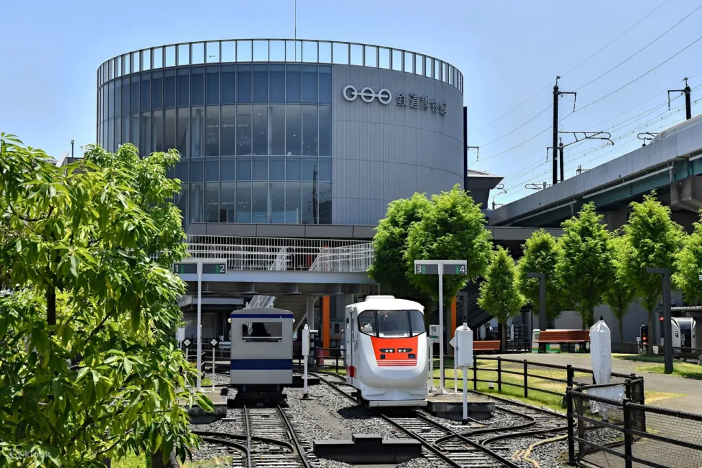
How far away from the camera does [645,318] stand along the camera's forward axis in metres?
63.4

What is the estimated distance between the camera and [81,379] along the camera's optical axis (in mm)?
5988

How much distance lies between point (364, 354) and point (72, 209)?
1680 centimetres

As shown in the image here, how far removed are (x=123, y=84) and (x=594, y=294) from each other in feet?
133

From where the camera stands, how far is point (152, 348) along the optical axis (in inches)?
267

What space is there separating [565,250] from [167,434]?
151 feet

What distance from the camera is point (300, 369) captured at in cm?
3991

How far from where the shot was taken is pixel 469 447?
16.8 meters

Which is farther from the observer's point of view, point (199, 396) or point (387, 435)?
point (387, 435)

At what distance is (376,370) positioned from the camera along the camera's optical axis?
73.2 ft

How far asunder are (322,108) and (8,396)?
195 ft

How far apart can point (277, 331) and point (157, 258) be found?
20.7 ft

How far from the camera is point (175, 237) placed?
22016 mm

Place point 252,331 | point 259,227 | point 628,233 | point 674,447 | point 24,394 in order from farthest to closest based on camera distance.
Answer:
point 259,227 > point 628,233 > point 252,331 > point 674,447 > point 24,394

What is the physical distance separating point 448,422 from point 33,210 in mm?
15843

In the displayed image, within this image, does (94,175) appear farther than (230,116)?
No

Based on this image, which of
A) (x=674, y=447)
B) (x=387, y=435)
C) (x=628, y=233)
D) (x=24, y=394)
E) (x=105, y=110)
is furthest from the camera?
(x=105, y=110)

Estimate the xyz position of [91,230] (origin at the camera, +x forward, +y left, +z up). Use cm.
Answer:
(671, 200, 2)

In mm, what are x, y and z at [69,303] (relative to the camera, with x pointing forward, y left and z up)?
(6895, 2228, -551)

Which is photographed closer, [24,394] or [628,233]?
[24,394]

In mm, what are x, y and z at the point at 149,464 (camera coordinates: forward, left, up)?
(14859, 3433, -3924)

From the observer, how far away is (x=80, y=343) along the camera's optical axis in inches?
256

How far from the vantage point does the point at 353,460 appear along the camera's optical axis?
15336 mm
